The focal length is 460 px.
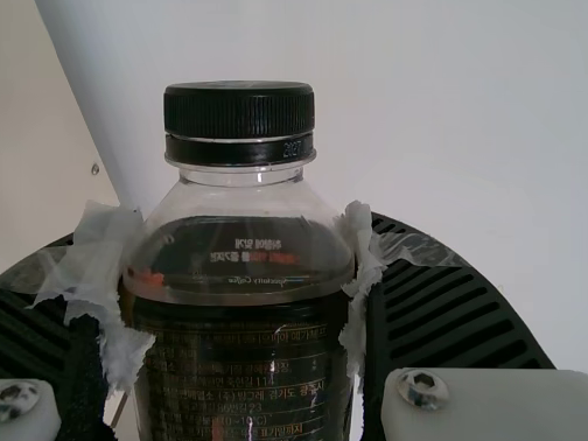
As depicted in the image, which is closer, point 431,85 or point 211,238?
point 211,238

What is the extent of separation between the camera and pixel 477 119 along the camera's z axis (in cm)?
46.9

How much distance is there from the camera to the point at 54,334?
0.082 metres

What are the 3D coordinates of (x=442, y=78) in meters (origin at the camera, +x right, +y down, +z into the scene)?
(0.141, -0.135, 0.433)

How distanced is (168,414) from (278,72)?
39.6 cm

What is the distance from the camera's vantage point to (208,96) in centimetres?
9.7

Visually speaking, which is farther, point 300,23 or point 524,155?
point 524,155

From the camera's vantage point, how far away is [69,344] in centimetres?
8.0

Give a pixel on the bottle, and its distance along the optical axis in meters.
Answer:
[243, 385], 0.095 meters

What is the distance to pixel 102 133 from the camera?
0.553 m

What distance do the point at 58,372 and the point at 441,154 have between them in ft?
1.600

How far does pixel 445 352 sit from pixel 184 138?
2.71 inches

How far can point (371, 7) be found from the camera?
382 millimetres

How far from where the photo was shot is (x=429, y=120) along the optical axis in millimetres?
474

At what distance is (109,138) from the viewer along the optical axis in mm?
562

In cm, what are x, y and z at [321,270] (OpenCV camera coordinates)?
(0.6, 1.1, 10.0)

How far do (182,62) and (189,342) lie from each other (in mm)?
415
